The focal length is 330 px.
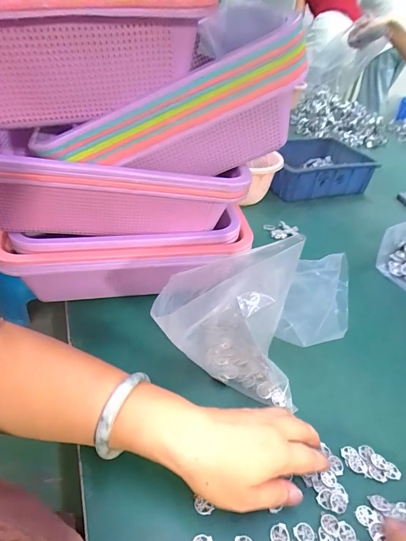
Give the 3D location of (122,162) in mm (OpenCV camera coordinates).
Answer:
(-76, -101, 319)

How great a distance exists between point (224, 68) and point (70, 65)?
0.120 meters

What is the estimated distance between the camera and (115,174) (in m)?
0.310

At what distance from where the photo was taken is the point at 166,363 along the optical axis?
37.5cm

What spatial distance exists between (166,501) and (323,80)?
5.332 ft

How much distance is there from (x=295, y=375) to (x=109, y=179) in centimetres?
28.4

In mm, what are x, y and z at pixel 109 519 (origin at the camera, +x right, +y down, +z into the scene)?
(-73, 194, 244)

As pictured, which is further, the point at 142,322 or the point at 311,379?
the point at 142,322

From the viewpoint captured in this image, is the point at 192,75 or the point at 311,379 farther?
the point at 311,379

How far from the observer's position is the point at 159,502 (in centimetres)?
25.7

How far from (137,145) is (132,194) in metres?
0.047

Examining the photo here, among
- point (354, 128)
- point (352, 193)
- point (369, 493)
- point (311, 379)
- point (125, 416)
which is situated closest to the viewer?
point (125, 416)

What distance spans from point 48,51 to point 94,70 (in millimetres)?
32

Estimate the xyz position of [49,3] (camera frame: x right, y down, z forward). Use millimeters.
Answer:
(-103, -177, 233)

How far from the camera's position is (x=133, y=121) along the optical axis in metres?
0.298

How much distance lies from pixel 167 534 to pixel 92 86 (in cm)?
35.6

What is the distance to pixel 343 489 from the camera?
27.8 centimetres

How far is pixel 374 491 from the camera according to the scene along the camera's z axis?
0.920ft

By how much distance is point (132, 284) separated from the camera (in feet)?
1.375

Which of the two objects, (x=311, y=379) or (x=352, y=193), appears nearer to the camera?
(x=311, y=379)

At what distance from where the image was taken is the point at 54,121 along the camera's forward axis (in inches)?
11.67

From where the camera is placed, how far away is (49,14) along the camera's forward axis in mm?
236

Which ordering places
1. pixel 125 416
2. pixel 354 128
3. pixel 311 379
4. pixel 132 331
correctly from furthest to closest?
pixel 354 128 > pixel 132 331 > pixel 311 379 > pixel 125 416
